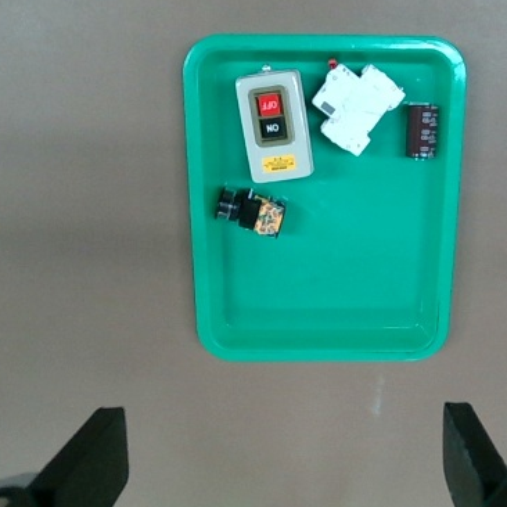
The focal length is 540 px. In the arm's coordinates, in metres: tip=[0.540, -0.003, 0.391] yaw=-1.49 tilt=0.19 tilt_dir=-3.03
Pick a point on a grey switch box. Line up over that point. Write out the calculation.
Grey switch box: pixel (274, 129)
Where the gripper would land: (308, 176)
Offset right in the image ~ -0.029 m
Offset up in the image ~ 0.043 m
Image right, in the arm's axes = (cos(yaw), sin(yaw)) = (cos(-1.49), sin(-1.49)) = (0.081, -0.997)
Image up, in the arm's axes = (-sin(yaw), cos(yaw)) = (0.997, 0.081)
Move = offset right * image right + offset up * image up = -0.029 * (0.081, -0.997) + 0.043 * (0.997, 0.081) = (0.041, 0.032) m
Goal = tip + move = (0.540, -0.003) + (0.041, 0.032) = (0.581, 0.029) m
Distance to move = sqrt(0.041**2 + 0.032**2) = 0.052 m
Lined up before moving (within 0.02 m)? 0.052 >= 0.02, so no
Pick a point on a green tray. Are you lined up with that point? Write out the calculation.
Green tray: pixel (330, 277)
Where the gripper would land: (308, 176)
Offset right in the image ~ 0.020 m
Offset up in the image ~ -0.122 m
Image right, in the arm's axes = (cos(yaw), sin(yaw)) = (cos(-1.49), sin(-1.49)) = (0.081, -0.997)
Image up, in the arm's axes = (-sin(yaw), cos(yaw)) = (0.997, 0.081)
Move = offset right * image right + offset up * image up = 0.020 * (0.081, -0.997) + (-0.122) * (0.997, 0.081) = (-0.120, -0.030) m
Goal = tip + move = (0.540, -0.003) + (-0.120, -0.030) = (0.420, -0.033) m
Distance to move = sqrt((-0.120)**2 + (-0.030)**2) = 0.124 m
Lined up (within 0.02 m)? 0.124 >= 0.02, so no
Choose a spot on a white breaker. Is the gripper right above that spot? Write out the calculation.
White breaker: pixel (356, 105)
Where the gripper would land: (308, 176)
Offset right in the image ~ 0.046 m
Offset up in the image ~ 0.061 m
Image right, in the arm's axes = (cos(yaw), sin(yaw)) = (cos(-1.49), sin(-1.49)) = (0.081, -0.997)
Image up, in the arm's axes = (-sin(yaw), cos(yaw)) = (0.997, 0.081)
Move = offset right * image right + offset up * image up = 0.046 * (0.081, -0.997) + 0.061 * (0.997, 0.081) = (0.065, -0.041) m
Goal = tip + move = (0.540, -0.003) + (0.065, -0.041) = (0.605, -0.044) m
Distance to move = sqrt(0.065**2 + (-0.041)**2) = 0.077 m
Lined up (within 0.02 m)? 0.077 >= 0.02, so no
